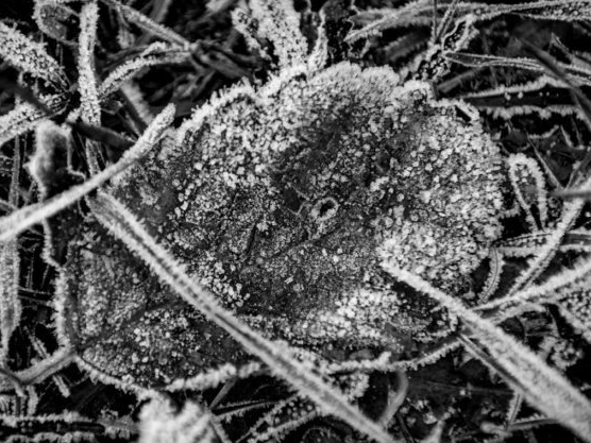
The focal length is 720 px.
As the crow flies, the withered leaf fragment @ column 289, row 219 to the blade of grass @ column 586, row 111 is 4.4 cm.
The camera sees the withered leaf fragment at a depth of 10.1 cm.
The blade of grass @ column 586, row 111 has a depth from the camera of 10.2 cm.
